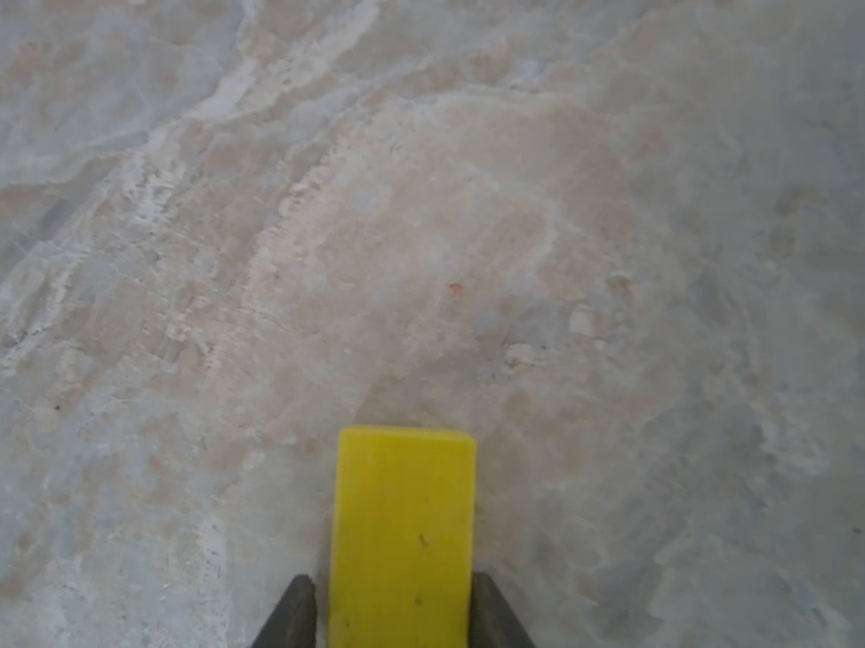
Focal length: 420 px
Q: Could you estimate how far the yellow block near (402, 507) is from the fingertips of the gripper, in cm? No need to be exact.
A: 2 cm
